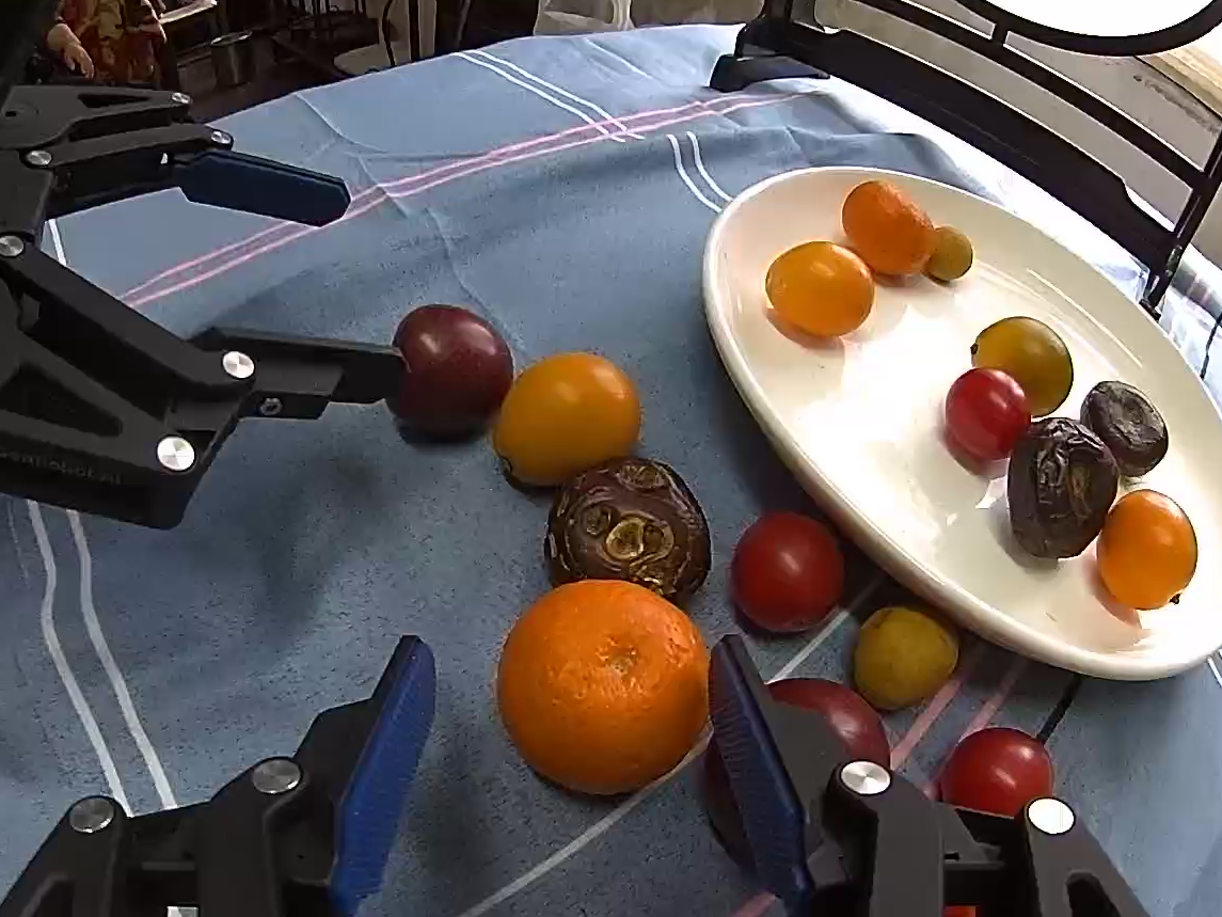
Question: To slide the small yellow fruit seen at (904, 658) toward the centre of the photo, which side of it should I push, right or left?
Answer: Right

Question: Someone told to hand over the left one of the yellow-orange fruit seen at (566, 417) and the small yellow fruit seen at (904, 658), as seen in this photo, gives the yellow-orange fruit seen at (566, 417). Was that wrong?
Answer: No

Question: For an observer way out past the large orange seen at (605, 684) and the dark red plum, facing the camera, which would be the foreground object, the dark red plum or the large orange seen at (605, 684)?
Answer: The dark red plum

Question: If a radar at the camera scanned the scene, which of the large orange seen at (605, 684) or the dark red plum would give the shorter echo delay?
Answer: The large orange

